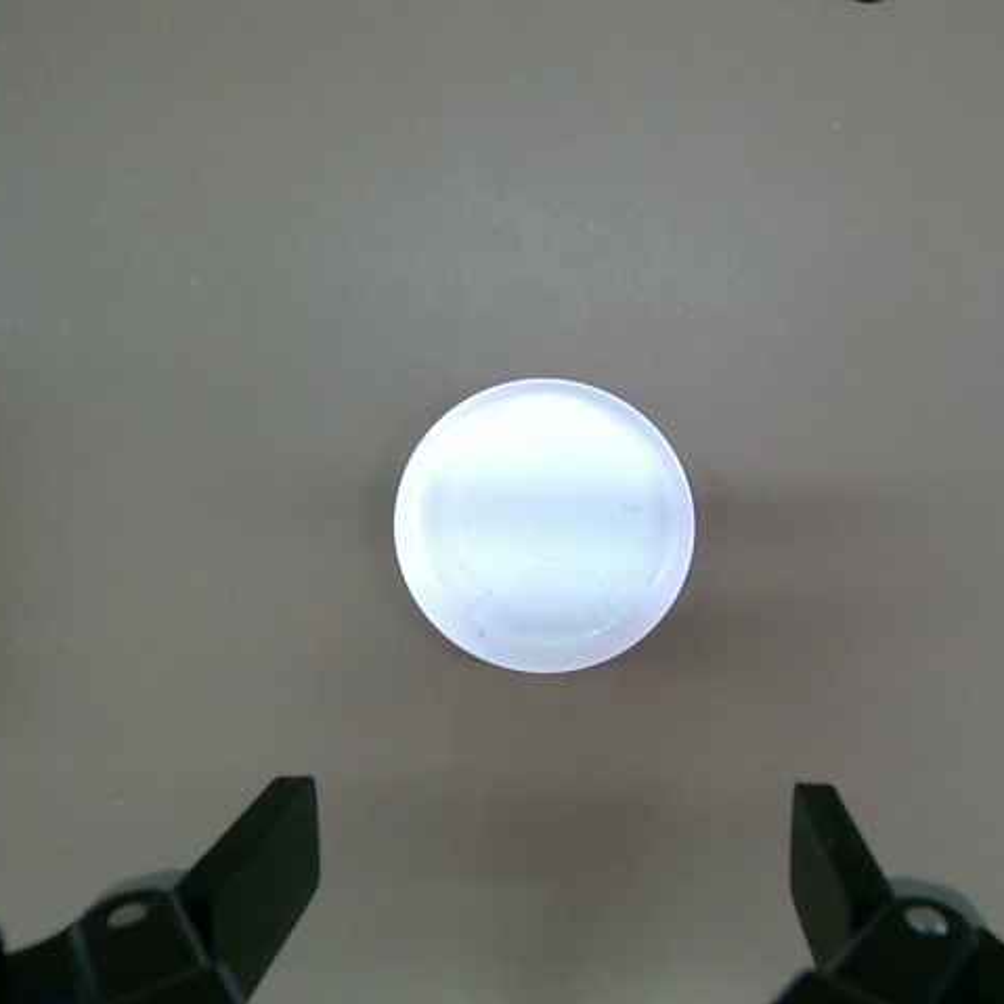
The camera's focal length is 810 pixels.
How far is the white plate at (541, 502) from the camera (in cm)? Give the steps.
Physical size ≈ 18.4 cm
Edges: (395, 526), (692, 526)
Size in pixels = 692 − 395 = 297 px
Distance = focal length × physical size / size in pixels = 810 × 18.4 / 297 = 50.2 cm
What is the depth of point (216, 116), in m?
0.47
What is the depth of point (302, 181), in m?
0.48
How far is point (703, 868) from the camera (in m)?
0.56
